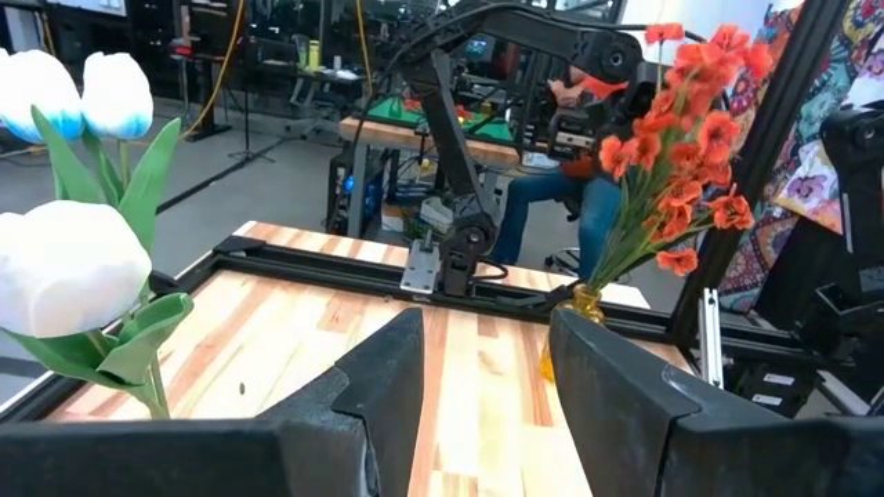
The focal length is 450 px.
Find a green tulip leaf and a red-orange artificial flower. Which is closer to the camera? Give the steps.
Green tulip leaf: pixel (108, 178), depth ≈ 24.9 cm
Red-orange artificial flower: pixel (680, 261), depth ≈ 43.6 cm
Depths: 24.9 < 43.6
Answer: green tulip leaf
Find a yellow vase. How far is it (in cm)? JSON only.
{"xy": [590, 297], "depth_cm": 52.3}
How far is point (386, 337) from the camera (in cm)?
8.8
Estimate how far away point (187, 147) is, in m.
3.91
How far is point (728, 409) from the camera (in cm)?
6.0
